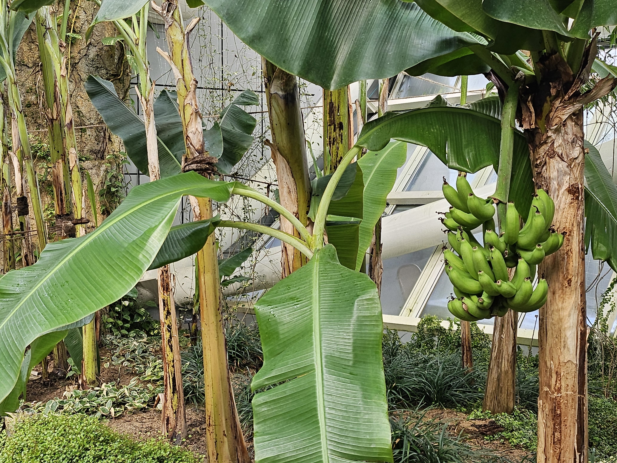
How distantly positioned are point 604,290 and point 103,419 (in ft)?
16.8

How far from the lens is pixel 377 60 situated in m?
1.93

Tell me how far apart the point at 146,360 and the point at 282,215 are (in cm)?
385

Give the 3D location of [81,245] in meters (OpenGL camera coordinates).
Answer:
(-0.72, -0.04, -2.09)

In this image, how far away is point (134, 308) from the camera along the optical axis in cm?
702

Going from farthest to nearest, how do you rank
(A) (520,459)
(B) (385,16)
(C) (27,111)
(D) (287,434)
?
(C) (27,111), (A) (520,459), (B) (385,16), (D) (287,434)

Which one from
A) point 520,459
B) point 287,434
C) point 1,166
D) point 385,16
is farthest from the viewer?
point 1,166

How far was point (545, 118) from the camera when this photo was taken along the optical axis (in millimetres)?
1908

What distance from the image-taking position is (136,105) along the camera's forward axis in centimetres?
518

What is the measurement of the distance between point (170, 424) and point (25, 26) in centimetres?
293

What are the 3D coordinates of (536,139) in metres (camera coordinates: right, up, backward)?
(0.65, 0.27, -1.95)

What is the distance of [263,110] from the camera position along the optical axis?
310 inches

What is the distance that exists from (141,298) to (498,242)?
6.00 m

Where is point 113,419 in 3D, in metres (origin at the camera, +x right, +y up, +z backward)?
(-1.34, -1.29, -4.60)

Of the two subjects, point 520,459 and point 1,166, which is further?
point 1,166

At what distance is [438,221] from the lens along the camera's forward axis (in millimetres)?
6711

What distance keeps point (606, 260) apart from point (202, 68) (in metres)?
7.21

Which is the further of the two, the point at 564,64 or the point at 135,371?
the point at 135,371

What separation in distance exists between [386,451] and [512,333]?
2914 millimetres

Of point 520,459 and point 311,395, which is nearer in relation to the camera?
point 311,395

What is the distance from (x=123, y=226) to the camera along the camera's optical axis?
2094 millimetres

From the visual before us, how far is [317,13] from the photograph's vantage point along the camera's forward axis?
2.00 m

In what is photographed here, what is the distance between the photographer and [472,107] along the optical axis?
2.26 metres
